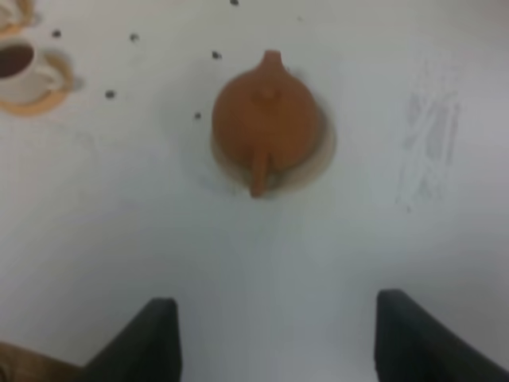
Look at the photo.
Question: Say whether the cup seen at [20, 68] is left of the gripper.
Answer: yes

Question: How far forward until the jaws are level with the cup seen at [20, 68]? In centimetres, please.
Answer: about 33 cm

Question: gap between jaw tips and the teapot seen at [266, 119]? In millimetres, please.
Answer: about 257 mm

